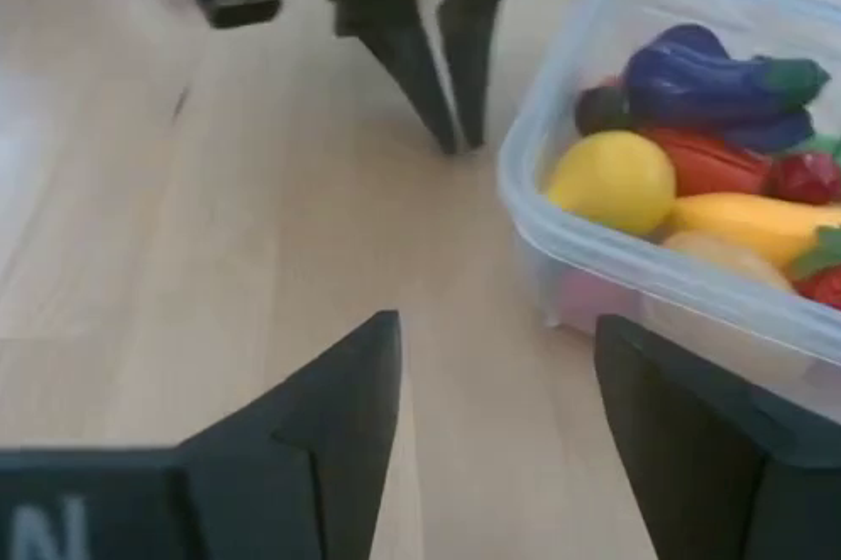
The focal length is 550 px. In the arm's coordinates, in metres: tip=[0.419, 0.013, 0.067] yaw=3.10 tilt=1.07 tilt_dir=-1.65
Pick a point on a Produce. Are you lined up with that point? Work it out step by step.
Produce: pixel (725, 183)
Where the gripper would land if lowered vertically: (467, 481)
Offset right in the picture ≈ 0.103 m
Offset up in the picture ≈ 0.106 m
Picture right, in the arm's axes = (cos(yaw), sin(yaw)) = (cos(3.10), sin(3.10)) = (-0.999, 0.042)
Picture up, in the arm's axes = (-sin(yaw), cos(yaw)) = (-0.042, -0.999)
Move = offset right * picture right + offset up * picture up = 0.103 * (-0.999, 0.042) + 0.106 * (-0.042, -0.999) = (-0.107, -0.102) m
New position = tip + move = (0.419, 0.013) + (-0.107, -0.102) = (0.312, -0.089) m
Distance to move = sqrt((-0.107)^2 + (-0.102)^2) = 0.148 m
Lined up (within 0.02 m)? 0.148 >= 0.02, so no
